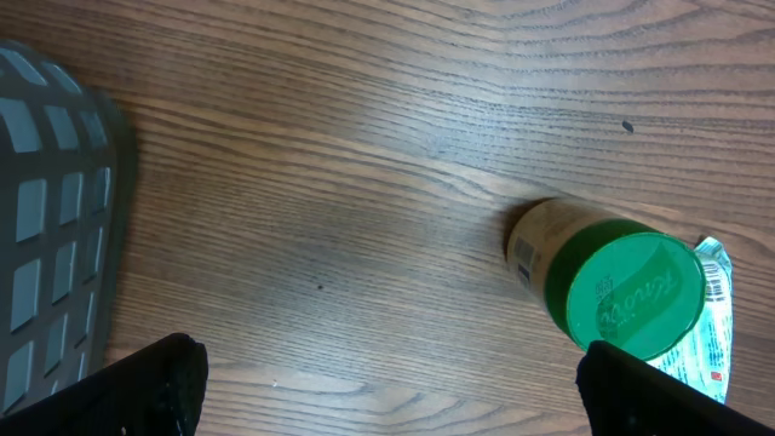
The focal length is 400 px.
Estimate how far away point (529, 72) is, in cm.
23.4
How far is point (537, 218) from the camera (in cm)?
23.0
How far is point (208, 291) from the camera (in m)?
0.26
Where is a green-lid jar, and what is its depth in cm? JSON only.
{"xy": [612, 274], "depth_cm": 17.5}
